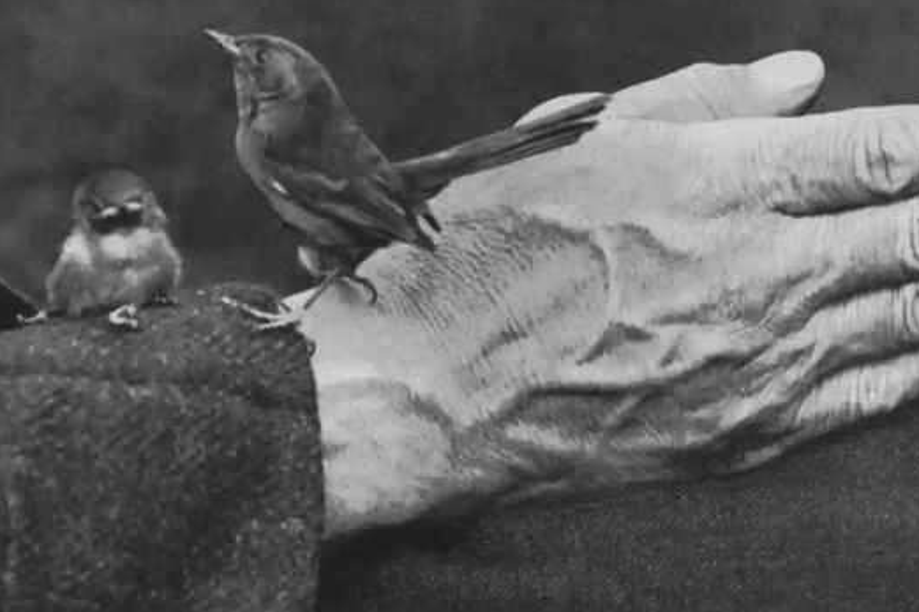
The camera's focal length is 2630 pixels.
The perched bird located at (351, 164) and the spot at pixel (445, 447): distance?

~0.082 meters.

Please tell me the depth of the perched bird located at (351, 164) as seen from the camera.

~0.640 meters.

How far away does the spot at pixel (732, 577) sit from the point where this was shot?

~0.675 meters.

